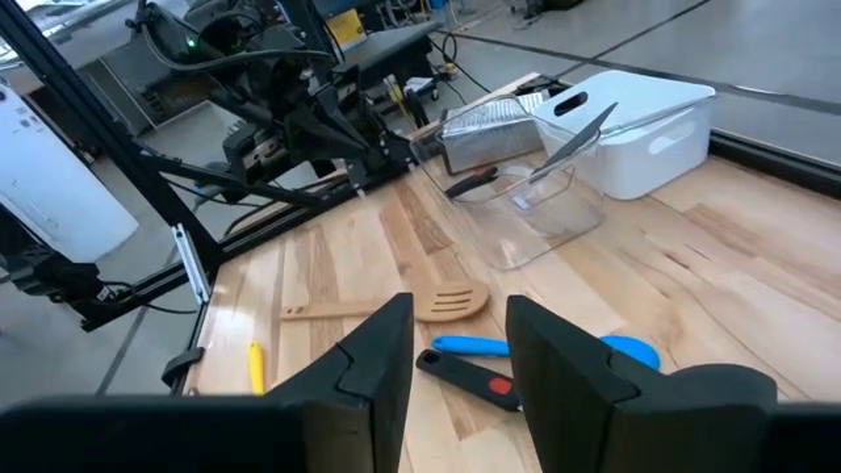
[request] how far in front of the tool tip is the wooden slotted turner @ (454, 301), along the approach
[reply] Approx. 32.4 centimetres.
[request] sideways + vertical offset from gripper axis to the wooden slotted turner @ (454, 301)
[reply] Right by 2.5 centimetres and down by 17.7 centimetres.
